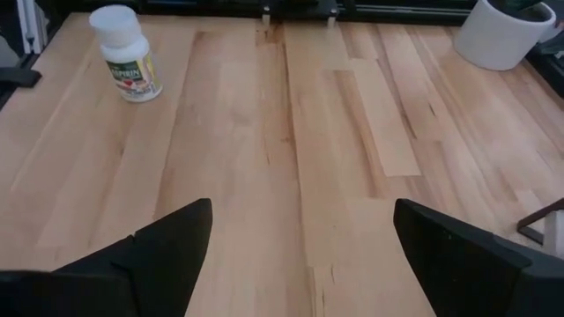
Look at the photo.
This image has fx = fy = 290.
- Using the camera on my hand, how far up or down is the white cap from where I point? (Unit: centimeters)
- 8.5 cm up
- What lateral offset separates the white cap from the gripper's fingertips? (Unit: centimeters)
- 17.3 cm left
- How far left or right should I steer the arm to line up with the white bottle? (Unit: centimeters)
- 16.9 cm left
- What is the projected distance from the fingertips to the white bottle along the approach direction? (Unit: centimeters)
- 21.4 cm
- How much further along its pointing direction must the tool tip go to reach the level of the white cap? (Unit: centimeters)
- 21.1 cm
